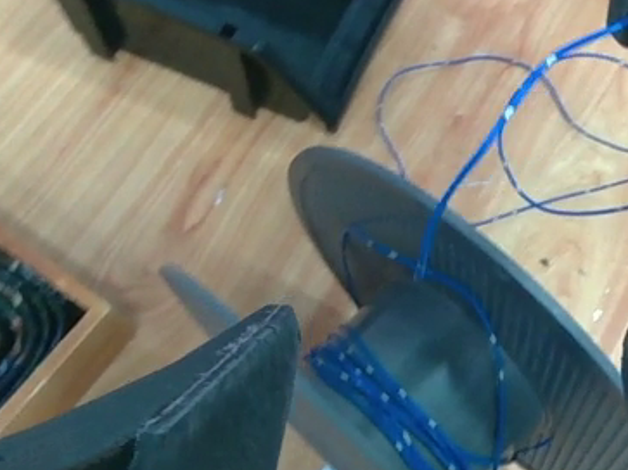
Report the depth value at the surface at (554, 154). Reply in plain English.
I'd estimate 430 mm.

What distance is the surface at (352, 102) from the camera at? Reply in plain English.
It's about 448 mm away.

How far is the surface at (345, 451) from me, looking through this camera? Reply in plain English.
Roughly 203 mm from the viewpoint.

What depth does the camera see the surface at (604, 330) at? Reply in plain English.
That's 390 mm.

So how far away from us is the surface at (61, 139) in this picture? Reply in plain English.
445 mm, roughly.

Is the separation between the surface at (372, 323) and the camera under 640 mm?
yes

